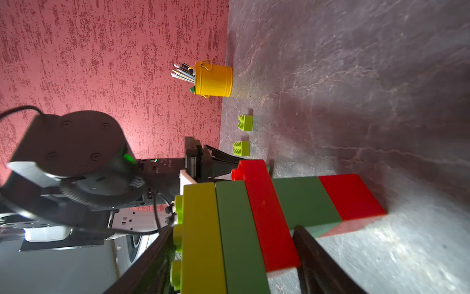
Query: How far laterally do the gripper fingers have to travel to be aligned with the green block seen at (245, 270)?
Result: 0.6 centimetres right
